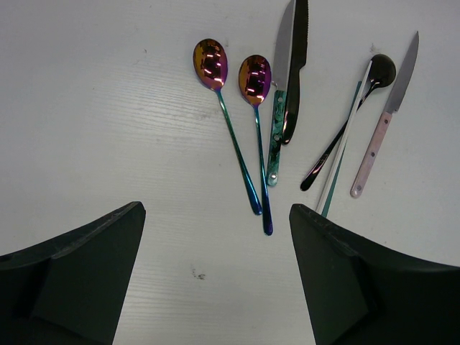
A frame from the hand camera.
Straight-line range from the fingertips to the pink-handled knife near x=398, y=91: 330 mm.
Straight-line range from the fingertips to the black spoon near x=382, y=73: 315 mm.
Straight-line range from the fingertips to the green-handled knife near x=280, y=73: 246 mm.
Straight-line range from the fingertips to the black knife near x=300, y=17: 303 mm.
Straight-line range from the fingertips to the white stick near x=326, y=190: 228 mm.
